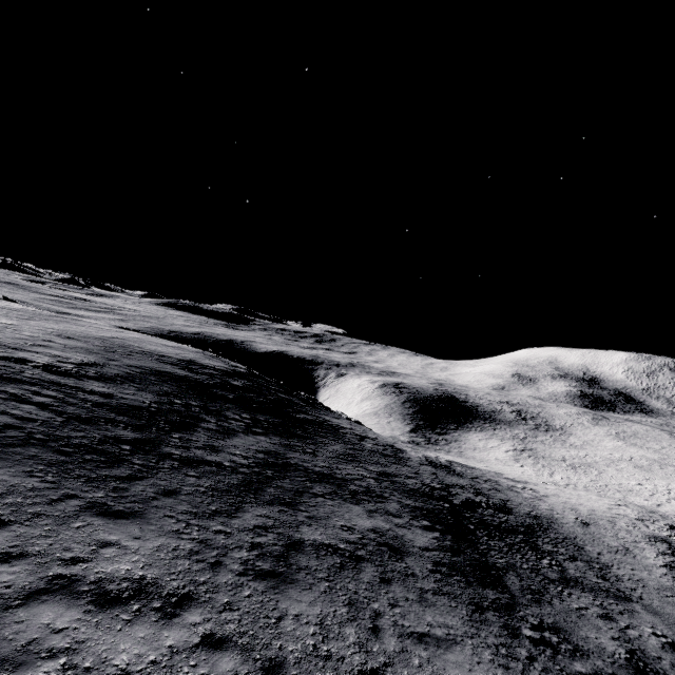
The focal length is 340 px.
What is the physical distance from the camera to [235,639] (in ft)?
21.2

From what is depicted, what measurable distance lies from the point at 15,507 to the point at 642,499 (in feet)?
201

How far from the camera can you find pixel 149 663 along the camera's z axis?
5438mm

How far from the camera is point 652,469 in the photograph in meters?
58.9

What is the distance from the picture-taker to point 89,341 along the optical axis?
2380cm

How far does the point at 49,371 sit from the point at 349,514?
15.2 meters

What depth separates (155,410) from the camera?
1605cm

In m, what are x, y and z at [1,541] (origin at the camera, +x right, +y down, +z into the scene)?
(-6.54, 3.97, 6.57)

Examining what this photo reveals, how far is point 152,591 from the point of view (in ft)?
22.2

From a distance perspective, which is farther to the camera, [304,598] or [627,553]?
[627,553]

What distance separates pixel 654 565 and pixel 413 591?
2058 centimetres

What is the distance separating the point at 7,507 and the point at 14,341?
51.2 ft

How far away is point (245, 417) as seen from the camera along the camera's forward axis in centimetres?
2014

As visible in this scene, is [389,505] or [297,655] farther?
[389,505]

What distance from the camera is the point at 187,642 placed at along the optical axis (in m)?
6.02

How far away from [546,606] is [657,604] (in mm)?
8762

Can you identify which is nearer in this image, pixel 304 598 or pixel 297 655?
pixel 297 655

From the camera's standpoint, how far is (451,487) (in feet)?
76.1

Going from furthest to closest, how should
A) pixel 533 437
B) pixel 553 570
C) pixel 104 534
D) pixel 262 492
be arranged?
1. pixel 533 437
2. pixel 553 570
3. pixel 262 492
4. pixel 104 534

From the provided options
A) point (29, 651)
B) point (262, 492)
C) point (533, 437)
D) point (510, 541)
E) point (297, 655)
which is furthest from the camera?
point (533, 437)

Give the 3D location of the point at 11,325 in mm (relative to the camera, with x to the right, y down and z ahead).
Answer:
(-21157, -786, 21875)

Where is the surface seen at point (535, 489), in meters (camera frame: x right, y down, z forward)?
(18.09, 13.94, 30.88)

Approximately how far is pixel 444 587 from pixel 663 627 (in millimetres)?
11505
